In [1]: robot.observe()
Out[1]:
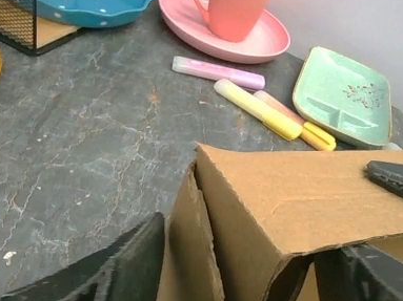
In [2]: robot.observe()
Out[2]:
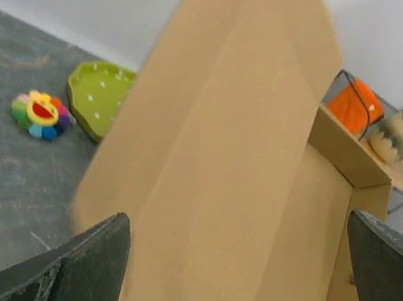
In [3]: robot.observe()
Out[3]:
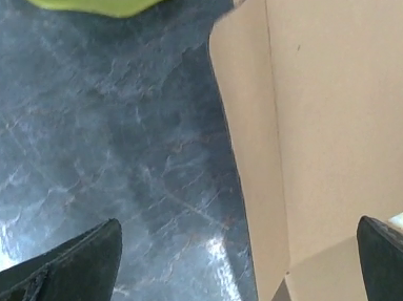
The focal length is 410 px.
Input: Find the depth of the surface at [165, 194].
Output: Approx. 31.1 cm.
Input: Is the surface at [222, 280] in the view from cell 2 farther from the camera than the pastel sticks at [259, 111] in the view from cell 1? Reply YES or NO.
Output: NO.
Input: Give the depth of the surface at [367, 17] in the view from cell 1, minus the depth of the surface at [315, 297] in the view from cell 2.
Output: 11.0 cm.
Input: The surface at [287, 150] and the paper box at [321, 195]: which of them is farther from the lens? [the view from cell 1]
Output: The surface at [287, 150].
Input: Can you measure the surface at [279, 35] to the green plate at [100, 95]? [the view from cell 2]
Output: Approx. 37.1 cm.
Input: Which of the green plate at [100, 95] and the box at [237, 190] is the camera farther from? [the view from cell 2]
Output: The green plate.
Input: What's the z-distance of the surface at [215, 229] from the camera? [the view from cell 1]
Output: Approx. 12.4 cm.
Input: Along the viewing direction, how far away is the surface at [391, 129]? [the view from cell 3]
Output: Approx. 26.6 cm.
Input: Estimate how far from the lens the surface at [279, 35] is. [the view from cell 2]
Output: Approx. 37.6 cm.
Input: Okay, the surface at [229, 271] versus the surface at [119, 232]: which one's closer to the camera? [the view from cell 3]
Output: The surface at [119, 232].
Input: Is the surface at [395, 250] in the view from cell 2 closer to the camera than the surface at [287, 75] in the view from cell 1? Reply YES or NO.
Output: YES.
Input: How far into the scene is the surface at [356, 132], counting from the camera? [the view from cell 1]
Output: Approx. 50.4 cm.
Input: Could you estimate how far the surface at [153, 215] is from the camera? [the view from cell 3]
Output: Approx. 30.8 cm.
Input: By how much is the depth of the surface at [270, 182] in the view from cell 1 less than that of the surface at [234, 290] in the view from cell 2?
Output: 20.9 cm.
